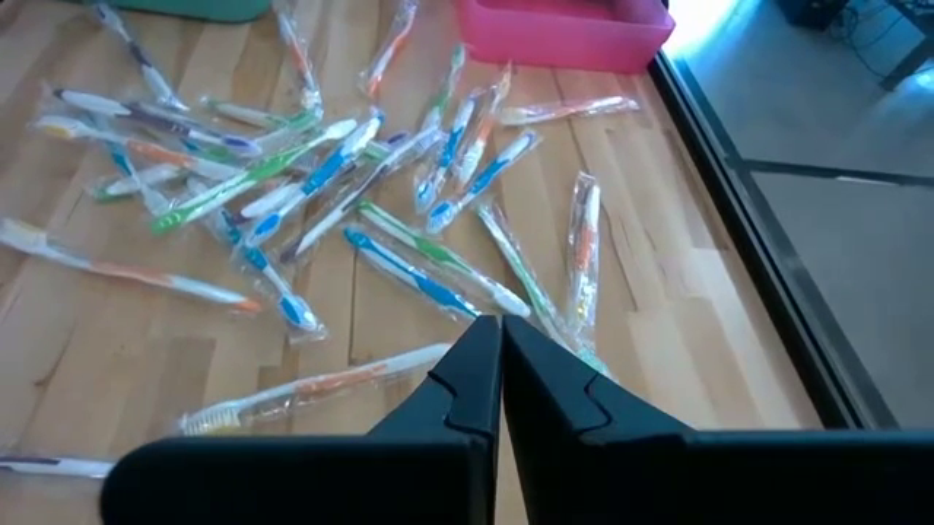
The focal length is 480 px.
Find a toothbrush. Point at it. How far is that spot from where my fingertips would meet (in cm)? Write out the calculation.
Where the fingertips would meet: at (511, 339), depth ≈ 10.9 cm
Toothbrush: at (374, 213), depth ≈ 39.1 cm
Ahead = object depth − fingertip depth = 39.1 − 10.9 = 28.2 cm
Right of the fingertips ≈ -8.5 cm
Down from the fingertips ≈ -5.6 cm
Distance = √(ahead² + right² + down²) = √(28.2² + (-8.5)² + (-5.6)²) = 30.0 cm
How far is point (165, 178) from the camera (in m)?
0.37
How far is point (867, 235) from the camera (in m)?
1.86
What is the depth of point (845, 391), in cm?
36.3
